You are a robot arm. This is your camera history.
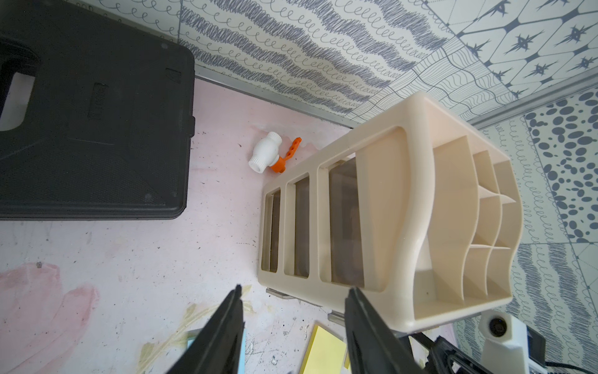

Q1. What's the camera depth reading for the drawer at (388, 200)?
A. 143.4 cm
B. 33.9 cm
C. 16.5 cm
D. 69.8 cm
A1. C

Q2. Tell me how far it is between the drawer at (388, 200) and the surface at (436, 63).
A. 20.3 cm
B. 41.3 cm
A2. B

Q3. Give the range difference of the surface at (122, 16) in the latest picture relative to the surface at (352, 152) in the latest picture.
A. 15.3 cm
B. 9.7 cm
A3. B

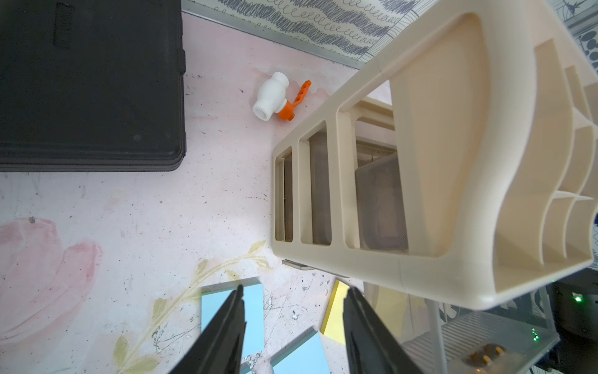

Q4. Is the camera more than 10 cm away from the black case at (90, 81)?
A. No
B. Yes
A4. B

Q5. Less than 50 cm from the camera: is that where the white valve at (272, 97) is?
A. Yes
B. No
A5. A

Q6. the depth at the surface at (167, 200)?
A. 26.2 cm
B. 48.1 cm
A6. A

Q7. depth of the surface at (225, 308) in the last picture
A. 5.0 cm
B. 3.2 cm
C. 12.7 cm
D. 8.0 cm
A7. D

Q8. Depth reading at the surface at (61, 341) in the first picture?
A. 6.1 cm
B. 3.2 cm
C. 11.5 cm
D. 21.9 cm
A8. D

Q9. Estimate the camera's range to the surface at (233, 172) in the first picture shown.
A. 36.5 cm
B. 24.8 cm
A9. A

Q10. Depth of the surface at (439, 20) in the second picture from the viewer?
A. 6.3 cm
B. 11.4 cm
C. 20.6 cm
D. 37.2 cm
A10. B

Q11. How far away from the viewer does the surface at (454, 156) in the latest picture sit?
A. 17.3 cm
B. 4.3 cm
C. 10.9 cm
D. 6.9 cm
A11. C

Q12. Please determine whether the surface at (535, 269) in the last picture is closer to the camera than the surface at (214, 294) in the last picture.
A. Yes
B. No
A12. A

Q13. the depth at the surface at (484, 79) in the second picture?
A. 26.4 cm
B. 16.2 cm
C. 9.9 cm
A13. C

